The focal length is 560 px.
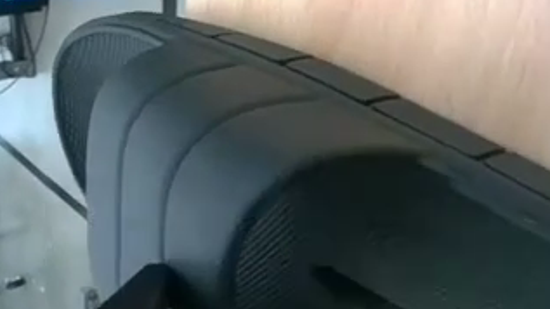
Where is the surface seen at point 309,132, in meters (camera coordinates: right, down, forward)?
(0.006, -0.004, 0.105)

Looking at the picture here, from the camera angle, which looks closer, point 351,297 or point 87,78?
point 351,297

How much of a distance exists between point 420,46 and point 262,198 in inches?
2.37

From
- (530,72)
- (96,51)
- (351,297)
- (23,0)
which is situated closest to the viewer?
(351,297)

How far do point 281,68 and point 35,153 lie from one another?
2.927m

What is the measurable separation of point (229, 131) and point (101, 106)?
4.4 centimetres

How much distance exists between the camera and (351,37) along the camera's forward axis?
0.473ft

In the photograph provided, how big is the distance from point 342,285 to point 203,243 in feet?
0.081

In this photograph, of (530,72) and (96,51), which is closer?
(530,72)

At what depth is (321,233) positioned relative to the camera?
103 mm

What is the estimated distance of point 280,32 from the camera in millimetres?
158

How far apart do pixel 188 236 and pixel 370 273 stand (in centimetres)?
3.7

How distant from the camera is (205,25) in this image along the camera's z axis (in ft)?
0.555

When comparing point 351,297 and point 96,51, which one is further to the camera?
point 96,51

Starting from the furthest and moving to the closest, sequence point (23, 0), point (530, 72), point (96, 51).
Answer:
point (23, 0)
point (96, 51)
point (530, 72)

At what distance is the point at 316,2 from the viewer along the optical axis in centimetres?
14.8

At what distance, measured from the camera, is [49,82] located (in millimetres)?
2469

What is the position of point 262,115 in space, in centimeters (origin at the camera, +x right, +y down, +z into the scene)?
(-0.3, -0.7, 11.0)

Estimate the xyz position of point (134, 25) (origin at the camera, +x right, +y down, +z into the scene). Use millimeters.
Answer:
(-42, -38, 165)

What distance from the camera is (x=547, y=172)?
0.118m

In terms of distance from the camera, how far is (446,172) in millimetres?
108

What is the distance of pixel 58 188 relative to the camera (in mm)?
2716

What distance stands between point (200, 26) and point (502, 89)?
0.084 metres
